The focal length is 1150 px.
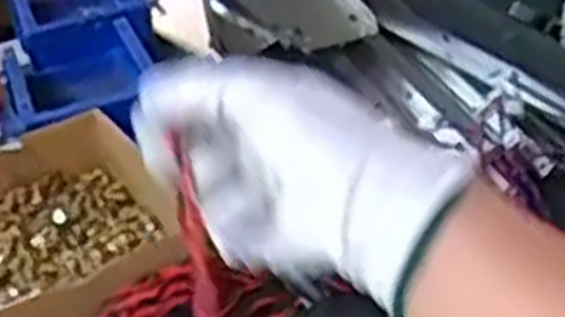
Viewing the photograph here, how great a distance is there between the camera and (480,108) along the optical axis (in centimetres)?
79.7

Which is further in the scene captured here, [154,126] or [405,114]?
[405,114]

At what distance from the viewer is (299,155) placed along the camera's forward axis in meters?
0.466

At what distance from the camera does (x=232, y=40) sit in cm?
99.4

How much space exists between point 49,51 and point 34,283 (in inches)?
12.05

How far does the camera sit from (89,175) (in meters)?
0.780

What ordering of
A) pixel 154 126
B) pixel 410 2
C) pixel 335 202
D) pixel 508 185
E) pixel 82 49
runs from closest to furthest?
pixel 335 202 < pixel 154 126 < pixel 508 185 < pixel 82 49 < pixel 410 2

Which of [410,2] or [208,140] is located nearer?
[208,140]

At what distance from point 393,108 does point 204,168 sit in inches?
14.73

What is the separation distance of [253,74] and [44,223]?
1.001 ft

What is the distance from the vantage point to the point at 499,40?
957 millimetres

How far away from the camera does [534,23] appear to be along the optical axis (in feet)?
3.085

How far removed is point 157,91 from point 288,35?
43.1cm

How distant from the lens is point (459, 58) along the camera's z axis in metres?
0.869

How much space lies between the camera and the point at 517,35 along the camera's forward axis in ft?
3.101

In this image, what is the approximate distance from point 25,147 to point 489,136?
0.303 metres

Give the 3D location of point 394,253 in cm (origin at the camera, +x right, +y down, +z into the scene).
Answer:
(4.3, 3.6, 44.4)

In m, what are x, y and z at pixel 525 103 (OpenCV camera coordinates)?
(0.170, -0.038, 0.805)

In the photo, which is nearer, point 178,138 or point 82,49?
point 178,138

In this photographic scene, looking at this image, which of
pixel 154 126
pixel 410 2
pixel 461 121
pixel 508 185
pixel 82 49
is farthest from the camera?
pixel 410 2

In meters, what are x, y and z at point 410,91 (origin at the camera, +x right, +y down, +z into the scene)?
(0.096, -0.050, 0.860)

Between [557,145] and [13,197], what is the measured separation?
36.2 cm

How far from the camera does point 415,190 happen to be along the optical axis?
0.445 meters
